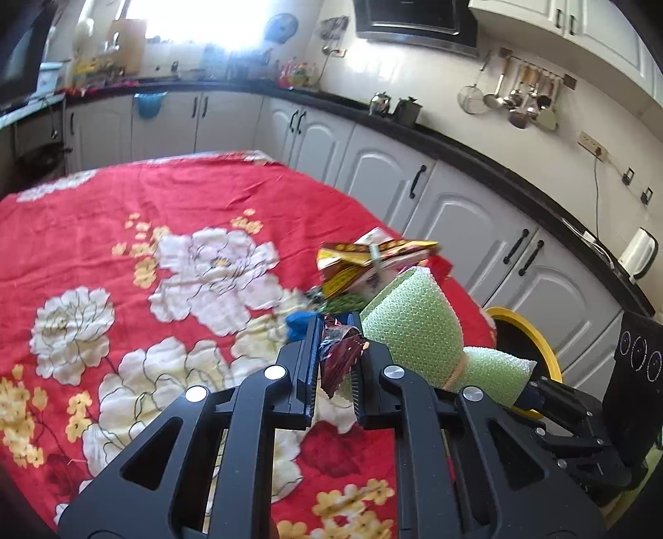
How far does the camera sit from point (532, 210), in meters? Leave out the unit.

0.540

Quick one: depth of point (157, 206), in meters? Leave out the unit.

0.317

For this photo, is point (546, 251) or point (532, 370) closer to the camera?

point (532, 370)

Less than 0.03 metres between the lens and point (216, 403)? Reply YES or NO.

NO.

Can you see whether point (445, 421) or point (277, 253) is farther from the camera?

point (277, 253)

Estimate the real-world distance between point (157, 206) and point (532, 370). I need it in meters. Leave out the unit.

0.475

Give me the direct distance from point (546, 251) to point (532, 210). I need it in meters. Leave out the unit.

0.126

